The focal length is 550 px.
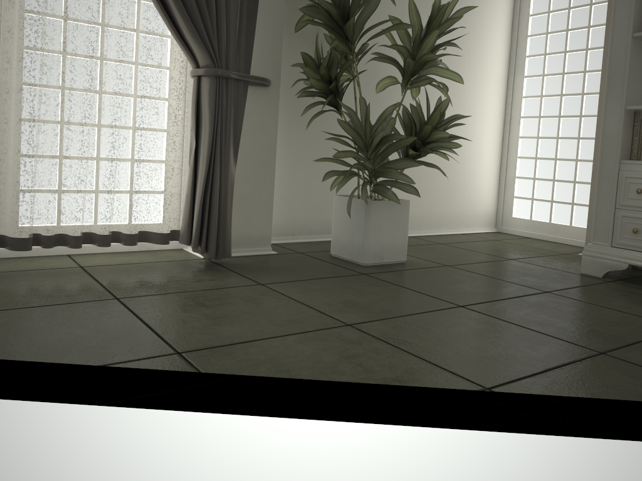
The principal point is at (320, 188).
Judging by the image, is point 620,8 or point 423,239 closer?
point 620,8

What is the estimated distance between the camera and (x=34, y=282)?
222 centimetres

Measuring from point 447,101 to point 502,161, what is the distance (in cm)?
199

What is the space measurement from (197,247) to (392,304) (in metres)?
0.93

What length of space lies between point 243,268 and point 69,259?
2.74ft

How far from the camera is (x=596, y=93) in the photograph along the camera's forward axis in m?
4.15

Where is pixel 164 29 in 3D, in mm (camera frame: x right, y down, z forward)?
(-760, -771, 2690)

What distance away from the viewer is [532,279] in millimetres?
2905

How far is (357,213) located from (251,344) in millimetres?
1439

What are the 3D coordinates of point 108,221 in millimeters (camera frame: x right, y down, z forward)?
(-970, 152, 2531)

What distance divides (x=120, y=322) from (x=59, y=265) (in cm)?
92

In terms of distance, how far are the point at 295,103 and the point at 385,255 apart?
3.81 ft

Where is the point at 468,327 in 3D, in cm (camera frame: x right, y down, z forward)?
(52, 50, 198)

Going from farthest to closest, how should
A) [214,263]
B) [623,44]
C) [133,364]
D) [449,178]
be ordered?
[449,178], [623,44], [214,263], [133,364]

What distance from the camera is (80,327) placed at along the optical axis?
1.73 meters

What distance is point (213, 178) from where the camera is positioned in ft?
8.40

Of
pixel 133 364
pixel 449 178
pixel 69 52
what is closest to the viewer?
pixel 133 364

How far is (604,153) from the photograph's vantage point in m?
3.08

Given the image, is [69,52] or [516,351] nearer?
[516,351]

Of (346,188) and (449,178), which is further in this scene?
(449,178)

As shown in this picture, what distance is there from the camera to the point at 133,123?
2587 mm

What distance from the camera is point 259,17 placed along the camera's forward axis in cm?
301

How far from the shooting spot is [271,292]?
230 cm
